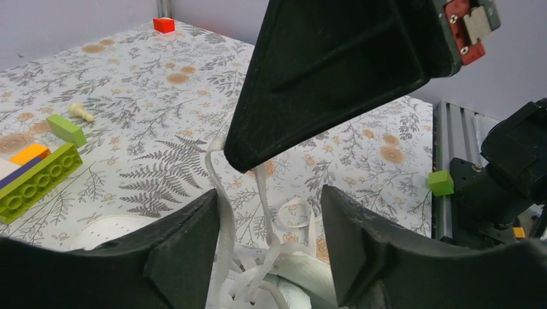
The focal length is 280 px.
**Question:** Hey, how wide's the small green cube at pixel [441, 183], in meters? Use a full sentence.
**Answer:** For the small green cube at pixel [441, 183], the width is 0.031 m.

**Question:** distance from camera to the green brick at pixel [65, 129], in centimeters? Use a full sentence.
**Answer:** From where the picture was taken, the green brick at pixel [65, 129] is about 34.7 cm away.

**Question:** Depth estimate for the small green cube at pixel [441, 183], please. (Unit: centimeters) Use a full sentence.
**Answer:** The small green cube at pixel [441, 183] appears at a camera distance of 38.5 cm.

